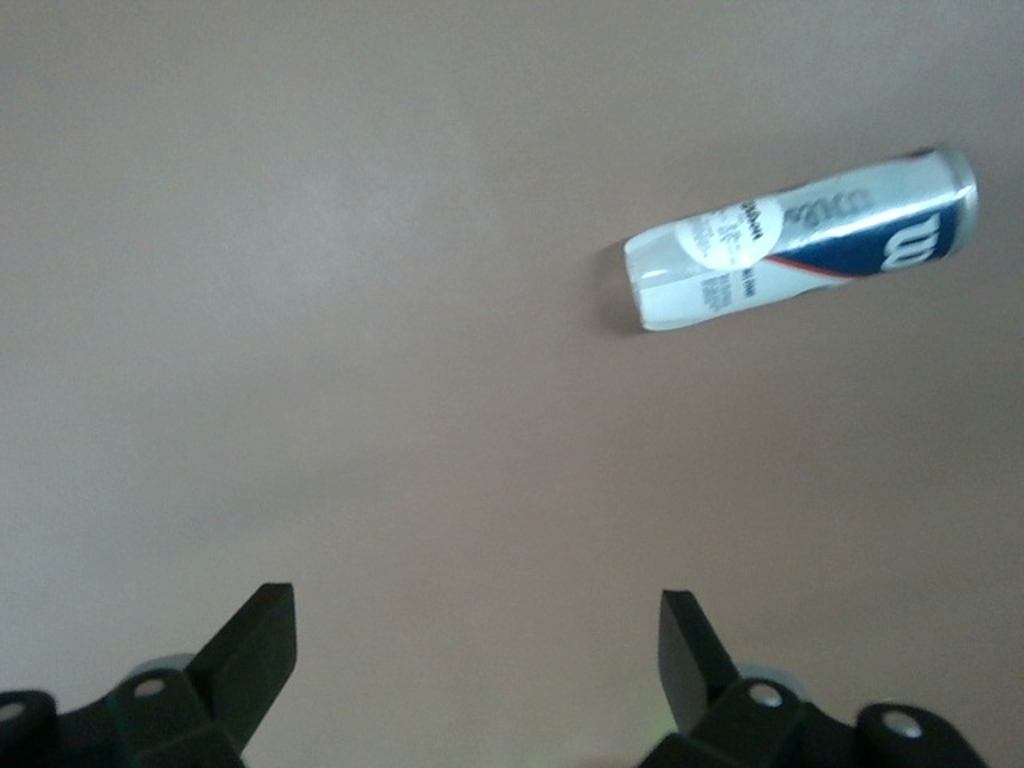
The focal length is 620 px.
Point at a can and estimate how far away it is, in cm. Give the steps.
Location: (893, 215)
Endpoints: (632, 290), (976, 191)
Apparent size = sqrt((976 - 632)**2 + (290 - 191)**2) = 358 px
Real size ~ 22.3 cm
Depth = focal length * real size / apparent size = 620 * 22.3 / 358 = 38.6 cm
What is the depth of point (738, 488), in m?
0.539
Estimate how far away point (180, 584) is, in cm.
62.7
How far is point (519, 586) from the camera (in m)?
0.591
